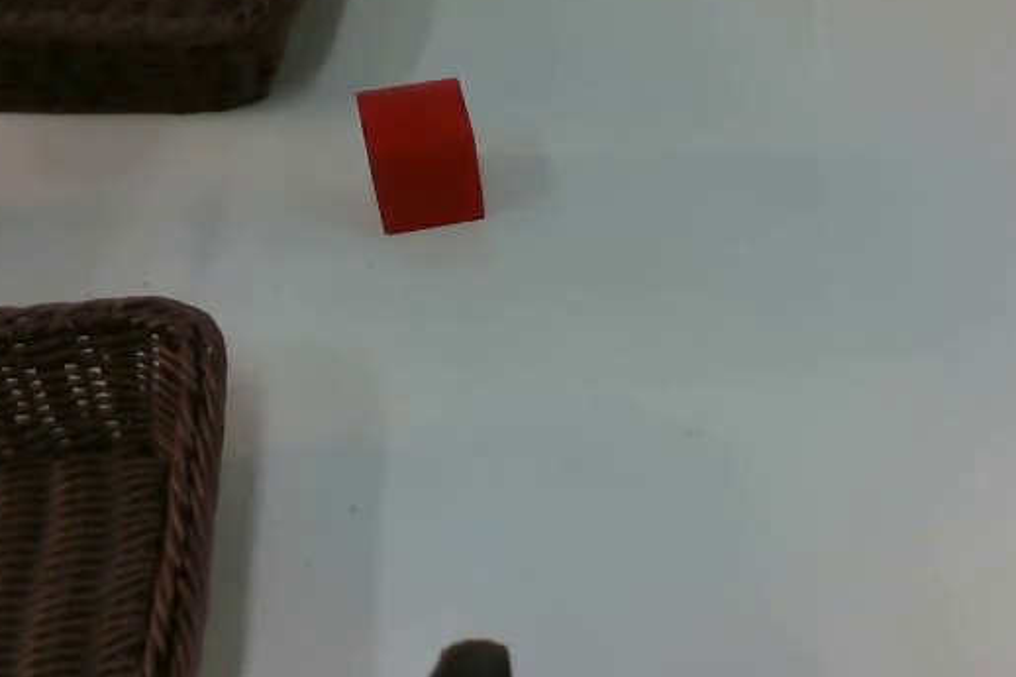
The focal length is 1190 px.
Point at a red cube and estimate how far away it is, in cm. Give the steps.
Position in the image: (416, 126)
Edges: (409, 85), (434, 227)
Span in pixels = √((434 - 409)² + (227 - 85)²) = 144 px
Physical span ≈ 6.5 cm
Depth = focal length × physical span / span in pixels = 1190 × 6.5 / 144 = 53.7 cm
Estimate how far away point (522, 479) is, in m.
0.471
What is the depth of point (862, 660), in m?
0.415
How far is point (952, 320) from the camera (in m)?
0.515
